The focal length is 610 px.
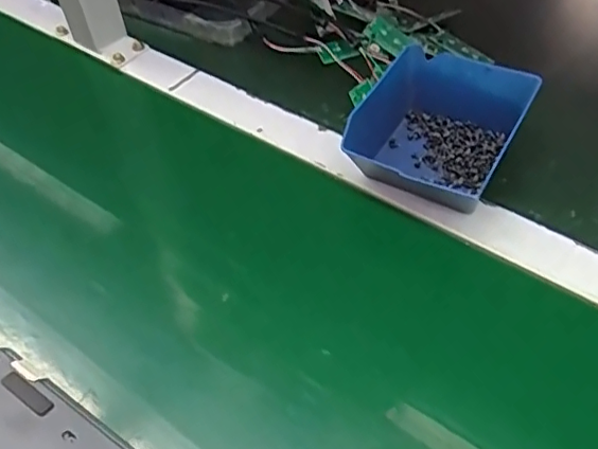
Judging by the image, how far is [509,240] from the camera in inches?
16.32

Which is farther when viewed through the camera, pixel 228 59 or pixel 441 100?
pixel 228 59

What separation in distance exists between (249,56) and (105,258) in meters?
0.596

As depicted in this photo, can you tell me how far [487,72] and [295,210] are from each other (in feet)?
0.593

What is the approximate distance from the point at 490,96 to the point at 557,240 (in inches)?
4.78

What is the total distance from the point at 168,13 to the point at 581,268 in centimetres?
45.5

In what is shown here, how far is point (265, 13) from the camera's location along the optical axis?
60.1cm

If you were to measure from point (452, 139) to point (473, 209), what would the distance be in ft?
0.223

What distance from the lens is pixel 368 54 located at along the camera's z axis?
542 millimetres

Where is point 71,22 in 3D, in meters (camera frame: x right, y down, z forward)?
(-0.222, -0.198, 0.600)

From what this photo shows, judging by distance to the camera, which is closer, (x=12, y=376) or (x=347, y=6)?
(x=12, y=376)

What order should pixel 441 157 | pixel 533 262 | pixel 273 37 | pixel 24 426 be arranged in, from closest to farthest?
1. pixel 24 426
2. pixel 533 262
3. pixel 441 157
4. pixel 273 37

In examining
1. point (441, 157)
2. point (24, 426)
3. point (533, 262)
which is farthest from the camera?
point (441, 157)

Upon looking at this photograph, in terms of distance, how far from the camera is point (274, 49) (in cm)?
55.9

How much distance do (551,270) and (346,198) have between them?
158 millimetres

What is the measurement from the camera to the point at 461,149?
1.497 feet

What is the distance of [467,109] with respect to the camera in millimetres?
471

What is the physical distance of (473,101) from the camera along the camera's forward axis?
1.525ft

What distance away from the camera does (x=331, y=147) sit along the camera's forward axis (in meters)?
0.483

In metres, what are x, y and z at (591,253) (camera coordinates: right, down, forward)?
(0.194, 0.019, 0.398)

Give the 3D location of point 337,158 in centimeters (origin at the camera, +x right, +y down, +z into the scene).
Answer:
(3.0, -5.1, 46.2)

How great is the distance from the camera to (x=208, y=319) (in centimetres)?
58.3

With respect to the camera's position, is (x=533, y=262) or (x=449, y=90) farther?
(x=449, y=90)
